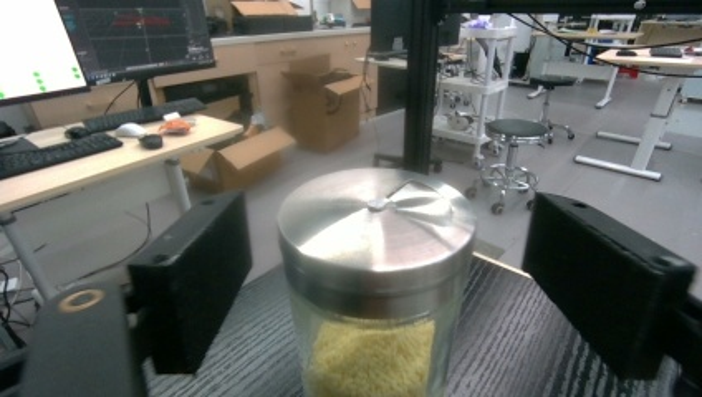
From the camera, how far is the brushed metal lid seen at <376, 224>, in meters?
0.082 m
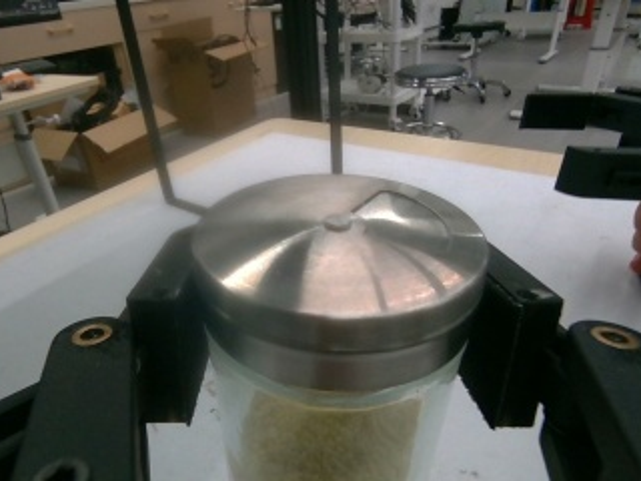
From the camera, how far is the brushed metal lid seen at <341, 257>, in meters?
0.072 m
